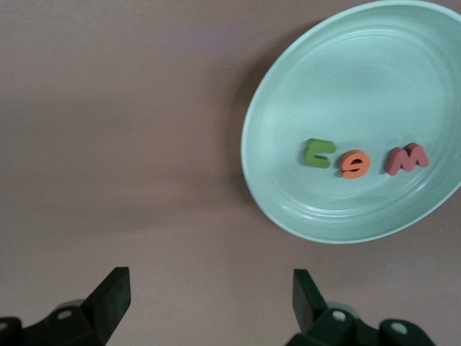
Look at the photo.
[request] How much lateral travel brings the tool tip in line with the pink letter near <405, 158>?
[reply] 0.164m to the right.
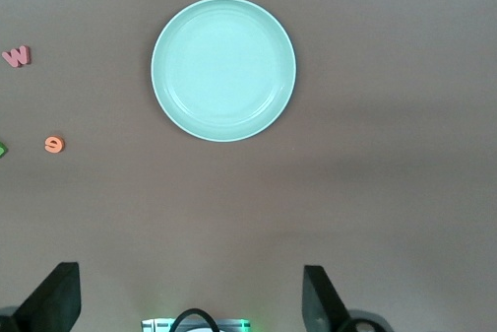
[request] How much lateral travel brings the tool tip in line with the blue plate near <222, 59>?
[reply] 0.019m to the right.
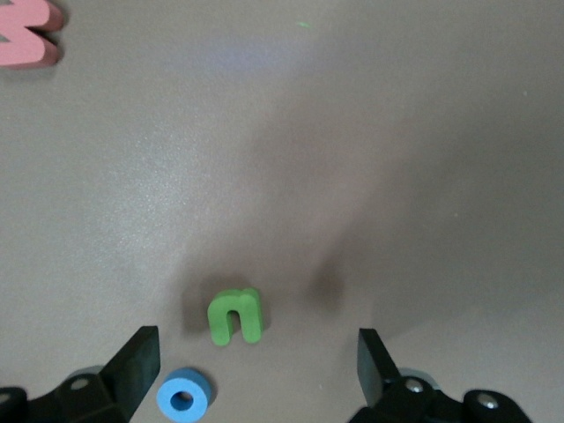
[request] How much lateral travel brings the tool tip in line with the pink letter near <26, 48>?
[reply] 0.093m to the left.
